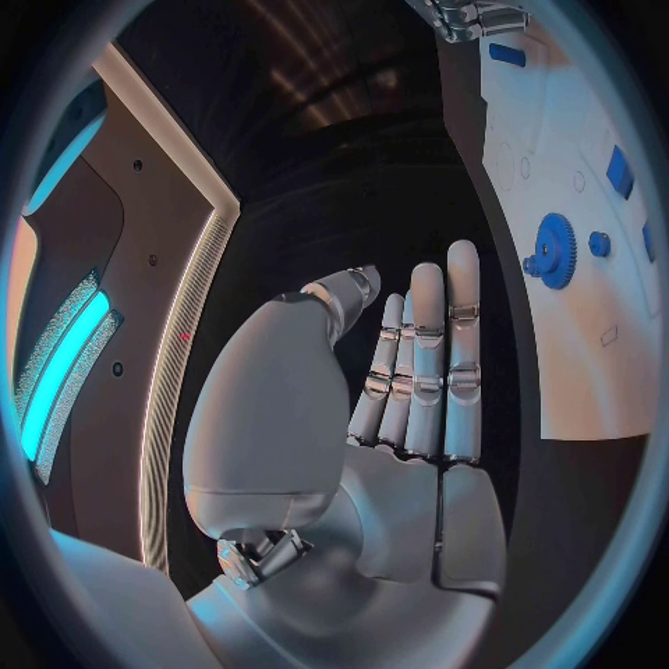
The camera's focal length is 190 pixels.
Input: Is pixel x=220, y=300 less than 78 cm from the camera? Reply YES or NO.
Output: NO
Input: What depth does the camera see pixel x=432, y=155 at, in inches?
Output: 34.2 in
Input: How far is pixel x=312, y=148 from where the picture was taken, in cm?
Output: 132.5 cm
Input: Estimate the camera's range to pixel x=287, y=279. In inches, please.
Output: 40.5 in
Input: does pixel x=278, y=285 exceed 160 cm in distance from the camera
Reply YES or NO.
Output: NO
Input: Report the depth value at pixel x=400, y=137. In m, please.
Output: 1.003 m
